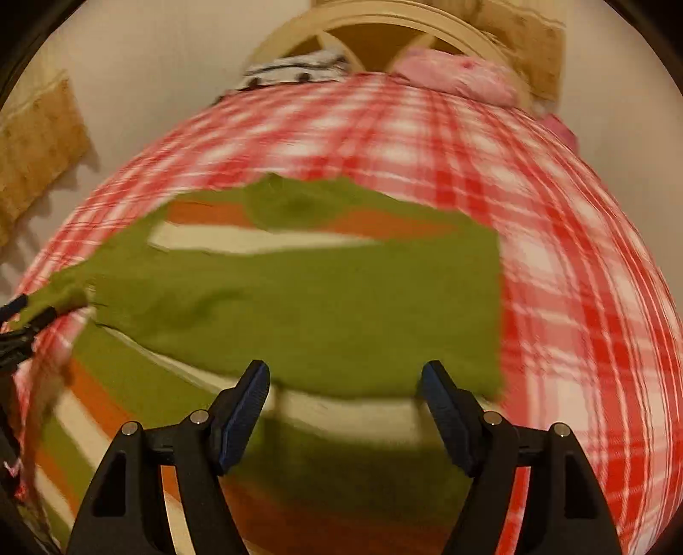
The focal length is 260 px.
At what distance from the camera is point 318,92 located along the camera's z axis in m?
0.79

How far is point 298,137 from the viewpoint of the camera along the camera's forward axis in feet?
1.43

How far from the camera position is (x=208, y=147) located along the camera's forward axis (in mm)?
470

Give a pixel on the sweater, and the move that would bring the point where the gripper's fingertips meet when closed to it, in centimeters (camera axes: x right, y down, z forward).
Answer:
[325, 299], offset (-1.3, -3.3, 5.4)

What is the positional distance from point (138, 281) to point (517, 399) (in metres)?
0.33

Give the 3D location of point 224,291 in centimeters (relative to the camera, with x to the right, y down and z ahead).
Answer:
(-9.1, -0.2, 18.9)

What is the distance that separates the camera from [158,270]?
20.7 centimetres

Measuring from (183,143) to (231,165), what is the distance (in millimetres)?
366

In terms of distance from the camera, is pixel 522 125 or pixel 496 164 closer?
pixel 496 164

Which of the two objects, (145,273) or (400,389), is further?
(145,273)

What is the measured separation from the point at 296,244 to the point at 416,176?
200 mm

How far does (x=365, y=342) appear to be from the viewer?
0.16 m

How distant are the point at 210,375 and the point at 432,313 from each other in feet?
0.51

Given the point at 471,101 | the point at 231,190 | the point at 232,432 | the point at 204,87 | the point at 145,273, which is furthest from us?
the point at 204,87

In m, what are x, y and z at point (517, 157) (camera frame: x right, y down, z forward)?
(0.352, -0.274, 0.391)

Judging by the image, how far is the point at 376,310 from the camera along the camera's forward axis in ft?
0.57

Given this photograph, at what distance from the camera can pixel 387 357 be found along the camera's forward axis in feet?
0.50

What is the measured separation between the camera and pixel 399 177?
317 mm
